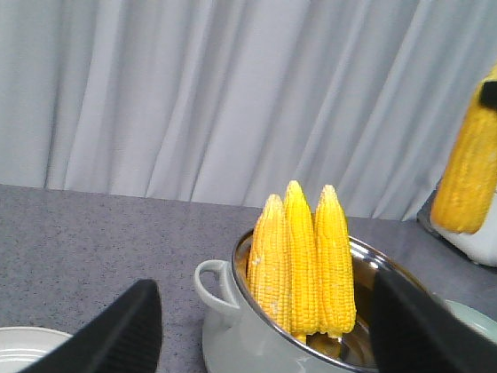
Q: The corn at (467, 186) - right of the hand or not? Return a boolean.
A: true
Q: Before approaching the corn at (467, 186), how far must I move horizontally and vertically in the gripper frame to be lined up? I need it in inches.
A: 5.9 inches right; 1.6 inches down
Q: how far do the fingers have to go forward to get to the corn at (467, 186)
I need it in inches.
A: about 7.8 inches
